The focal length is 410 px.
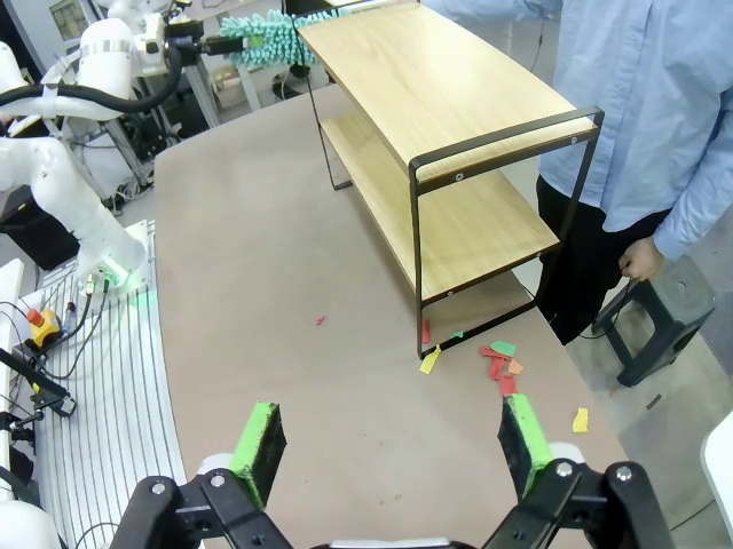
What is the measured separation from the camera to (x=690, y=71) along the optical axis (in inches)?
13.63

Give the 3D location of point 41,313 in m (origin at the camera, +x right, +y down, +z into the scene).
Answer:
(-0.855, 0.078, 0.853)

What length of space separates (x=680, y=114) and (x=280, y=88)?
263.5 cm

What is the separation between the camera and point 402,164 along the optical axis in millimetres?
334

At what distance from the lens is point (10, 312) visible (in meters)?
0.82

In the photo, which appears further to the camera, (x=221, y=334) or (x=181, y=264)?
(x=181, y=264)

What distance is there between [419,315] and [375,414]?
0.17m

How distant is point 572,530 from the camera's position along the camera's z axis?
42.6 centimetres

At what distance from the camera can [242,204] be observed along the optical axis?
0.83 m

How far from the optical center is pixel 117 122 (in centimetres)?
203.3

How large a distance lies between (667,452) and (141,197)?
120.23 inches

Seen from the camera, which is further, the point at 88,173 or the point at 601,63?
the point at 88,173

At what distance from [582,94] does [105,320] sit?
111.7cm

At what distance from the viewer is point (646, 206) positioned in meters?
0.57

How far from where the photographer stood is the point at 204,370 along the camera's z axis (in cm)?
62.7

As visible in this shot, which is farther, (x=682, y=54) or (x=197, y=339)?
(x=197, y=339)

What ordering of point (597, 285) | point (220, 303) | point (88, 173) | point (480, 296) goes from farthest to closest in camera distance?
point (88, 173), point (597, 285), point (220, 303), point (480, 296)

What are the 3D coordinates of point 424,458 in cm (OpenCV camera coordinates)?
(7.9, 23.2, 51.5)

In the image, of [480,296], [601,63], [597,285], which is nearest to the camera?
[601,63]

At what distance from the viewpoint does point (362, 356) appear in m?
0.61

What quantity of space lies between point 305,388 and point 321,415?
0.164 feet

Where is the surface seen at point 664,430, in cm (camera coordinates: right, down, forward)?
(111.8, 54.6, 118.4)

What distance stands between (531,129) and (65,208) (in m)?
0.87
